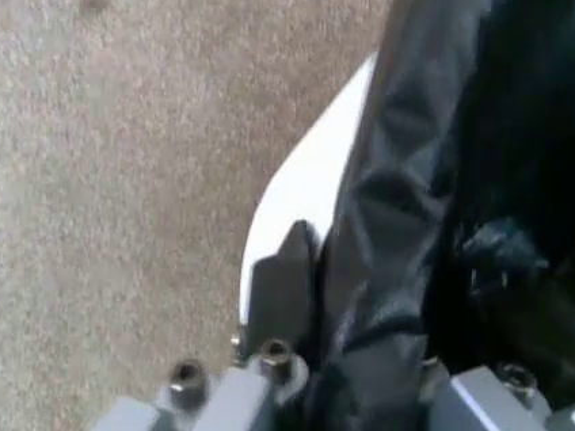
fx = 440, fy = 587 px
### How far does the point at [12, 151] lie from the point of view of this shot (m)?
approx. 0.279 m

### How far are the point at [102, 15] and the point at [140, 179] from each other (m)?
approx. 0.085 m

### Any idea how far the point at [228, 49] is from the point at [67, 180] (m)?
approx. 0.129 m

### How far is the point at [56, 239] from where the picture was taken (m)?
approx. 0.283 m

### How far away from the viewer does the point at [213, 137] sit (m)?
approx. 0.315 m

